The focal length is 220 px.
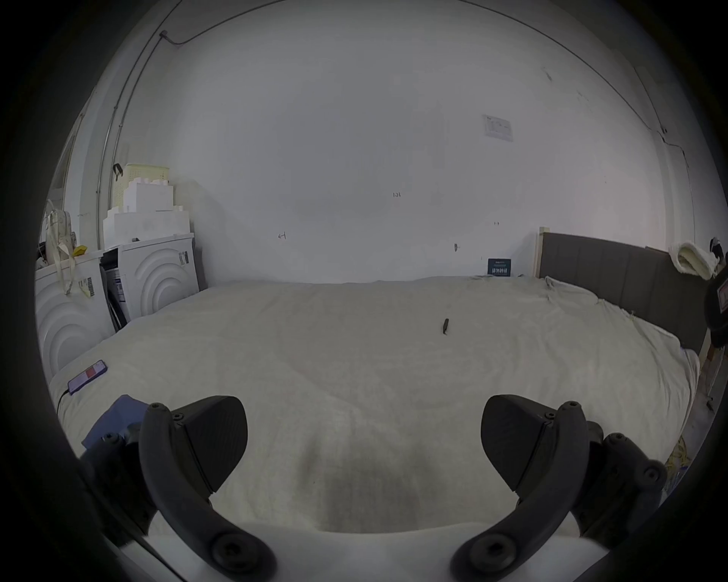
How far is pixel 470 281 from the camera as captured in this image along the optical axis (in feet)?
3.367

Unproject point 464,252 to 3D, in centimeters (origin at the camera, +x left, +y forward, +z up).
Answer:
(-57.3, 113.5, 22.7)

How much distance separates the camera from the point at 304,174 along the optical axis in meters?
1.041

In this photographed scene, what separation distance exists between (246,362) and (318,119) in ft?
4.100

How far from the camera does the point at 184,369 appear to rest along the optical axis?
1.149 feet

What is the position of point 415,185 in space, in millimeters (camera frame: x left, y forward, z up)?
(-272, 1046, 572)

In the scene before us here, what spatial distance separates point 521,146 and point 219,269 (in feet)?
6.970

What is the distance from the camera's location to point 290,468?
7.78 inches

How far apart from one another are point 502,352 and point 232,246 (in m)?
1.419

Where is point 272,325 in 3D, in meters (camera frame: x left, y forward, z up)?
(0.271, 0.588, -0.098)

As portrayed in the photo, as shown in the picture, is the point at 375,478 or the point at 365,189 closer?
the point at 375,478

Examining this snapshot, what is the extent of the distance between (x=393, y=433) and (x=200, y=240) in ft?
5.075

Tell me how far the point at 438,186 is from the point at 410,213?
0.226 meters

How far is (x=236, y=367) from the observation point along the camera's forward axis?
0.385 meters

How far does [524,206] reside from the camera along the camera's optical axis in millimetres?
1034

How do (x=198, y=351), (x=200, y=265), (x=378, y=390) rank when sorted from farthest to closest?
1. (x=200, y=265)
2. (x=198, y=351)
3. (x=378, y=390)

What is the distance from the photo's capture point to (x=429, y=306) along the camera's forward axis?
0.725 m

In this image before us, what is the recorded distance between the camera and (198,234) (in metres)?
1.134

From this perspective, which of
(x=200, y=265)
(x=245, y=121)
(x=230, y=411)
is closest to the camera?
(x=230, y=411)

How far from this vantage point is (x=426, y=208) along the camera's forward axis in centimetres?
108.0

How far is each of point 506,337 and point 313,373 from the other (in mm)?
484

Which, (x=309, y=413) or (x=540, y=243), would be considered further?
(x=540, y=243)

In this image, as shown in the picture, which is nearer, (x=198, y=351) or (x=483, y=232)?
(x=198, y=351)
